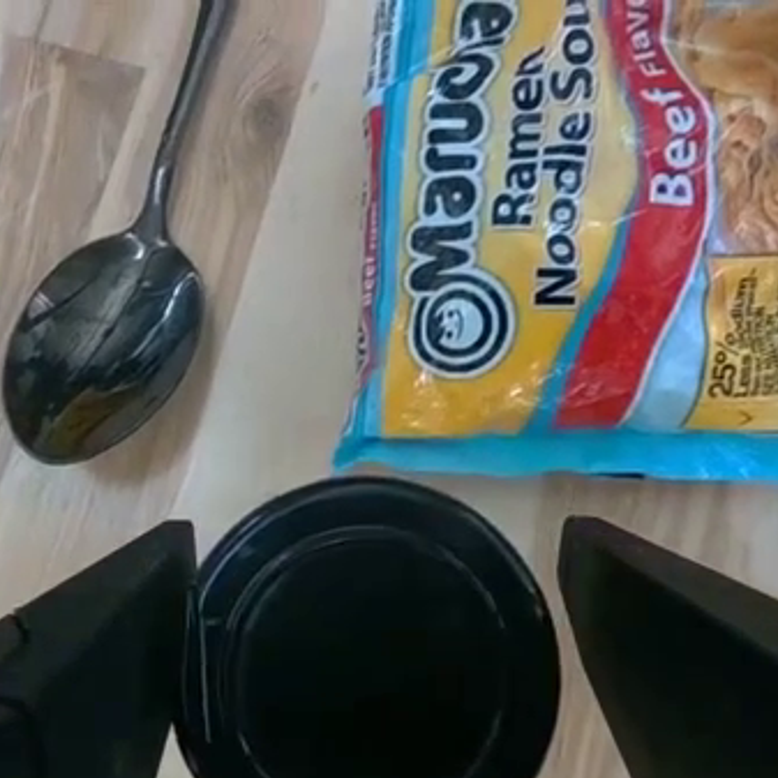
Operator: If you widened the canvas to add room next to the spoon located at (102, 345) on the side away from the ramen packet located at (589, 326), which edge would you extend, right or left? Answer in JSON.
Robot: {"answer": "left"}
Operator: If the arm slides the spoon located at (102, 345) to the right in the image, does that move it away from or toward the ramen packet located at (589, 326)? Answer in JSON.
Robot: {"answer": "toward"}
